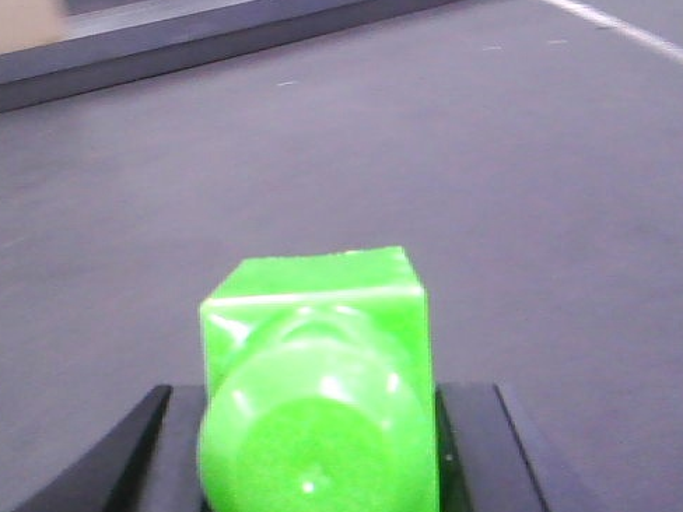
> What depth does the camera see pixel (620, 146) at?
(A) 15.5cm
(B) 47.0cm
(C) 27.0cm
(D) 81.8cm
(D) 81.8cm
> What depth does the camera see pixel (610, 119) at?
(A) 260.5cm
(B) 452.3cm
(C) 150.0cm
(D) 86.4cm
(D) 86.4cm
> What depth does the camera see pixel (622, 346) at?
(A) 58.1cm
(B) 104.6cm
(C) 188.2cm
(A) 58.1cm
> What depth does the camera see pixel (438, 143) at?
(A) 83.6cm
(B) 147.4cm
(A) 83.6cm
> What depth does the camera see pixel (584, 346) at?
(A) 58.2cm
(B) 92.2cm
(A) 58.2cm
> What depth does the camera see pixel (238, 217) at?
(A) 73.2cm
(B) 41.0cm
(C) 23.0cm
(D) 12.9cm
(A) 73.2cm
